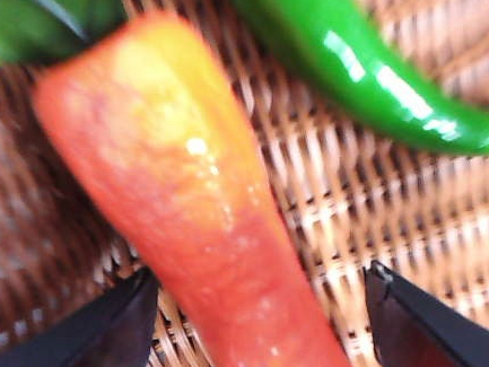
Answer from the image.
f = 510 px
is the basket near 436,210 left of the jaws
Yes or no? no
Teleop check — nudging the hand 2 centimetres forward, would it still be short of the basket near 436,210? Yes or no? yes
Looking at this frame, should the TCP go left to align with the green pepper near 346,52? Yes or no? no
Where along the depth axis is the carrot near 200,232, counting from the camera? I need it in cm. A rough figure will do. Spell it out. eleven centimetres
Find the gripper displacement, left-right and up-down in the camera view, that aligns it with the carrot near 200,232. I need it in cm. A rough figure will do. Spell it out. left one centimetre, then up two centimetres
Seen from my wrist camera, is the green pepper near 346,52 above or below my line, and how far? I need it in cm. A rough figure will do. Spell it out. up six centimetres
